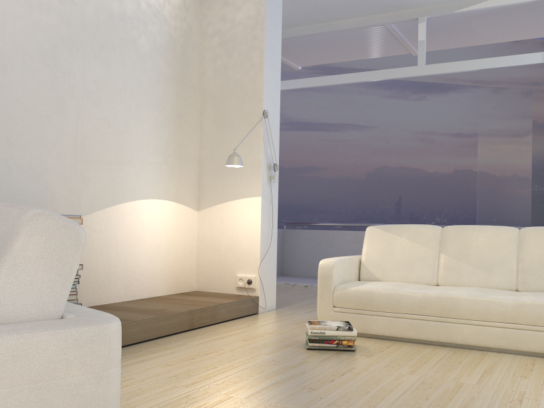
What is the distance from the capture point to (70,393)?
4.23ft

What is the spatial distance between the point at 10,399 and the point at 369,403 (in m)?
1.91

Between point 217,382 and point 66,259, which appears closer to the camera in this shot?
point 66,259

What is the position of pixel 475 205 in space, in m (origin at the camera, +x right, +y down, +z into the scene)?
(4.45, 0.03, 13.07)

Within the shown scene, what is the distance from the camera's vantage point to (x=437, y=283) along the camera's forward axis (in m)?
4.74

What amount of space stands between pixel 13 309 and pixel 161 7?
4.45 meters

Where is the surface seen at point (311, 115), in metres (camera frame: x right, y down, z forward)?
(0.82, -1.83, 12.30)

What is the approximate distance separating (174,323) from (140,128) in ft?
5.72

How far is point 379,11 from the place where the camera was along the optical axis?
7617 mm

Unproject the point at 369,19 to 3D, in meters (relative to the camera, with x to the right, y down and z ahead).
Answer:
(1.27, -2.40, 7.79)

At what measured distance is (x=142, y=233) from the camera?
506cm

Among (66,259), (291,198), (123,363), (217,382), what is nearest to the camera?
(66,259)

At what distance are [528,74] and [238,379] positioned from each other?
18.0 feet

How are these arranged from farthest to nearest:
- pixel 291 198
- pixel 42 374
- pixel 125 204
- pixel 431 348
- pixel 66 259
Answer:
pixel 291 198
pixel 125 204
pixel 431 348
pixel 66 259
pixel 42 374

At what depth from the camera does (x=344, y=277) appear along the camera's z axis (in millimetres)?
4741

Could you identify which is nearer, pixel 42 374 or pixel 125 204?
pixel 42 374

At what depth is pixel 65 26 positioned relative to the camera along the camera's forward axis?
429cm

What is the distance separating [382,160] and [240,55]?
24.5 feet

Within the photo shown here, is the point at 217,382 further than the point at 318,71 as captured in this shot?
No

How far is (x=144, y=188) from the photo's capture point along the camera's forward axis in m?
5.08

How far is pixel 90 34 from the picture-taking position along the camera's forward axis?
4.51 m

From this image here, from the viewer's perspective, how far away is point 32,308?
4.48 ft

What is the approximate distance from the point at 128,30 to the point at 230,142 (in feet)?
4.59
